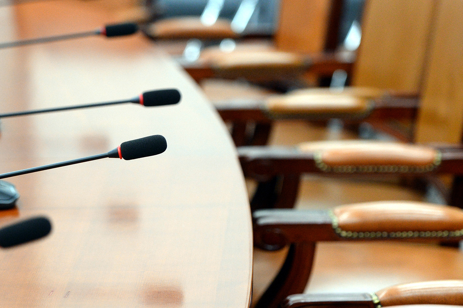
[request] Identify whichever of the tan leather cushion near [372, 156] and the gooseneck microphone near [7, 190] lies farther from the camera.
[reply] It's the tan leather cushion.
[request] wondering how long the tan leather cushion near [372, 156] is
[reply] Probably 0.25 meters.
[request] How far does the microphone foam windscreen near [23, 231] lie from the point of view of this shot?
[reply] I'd say 1.06 meters.
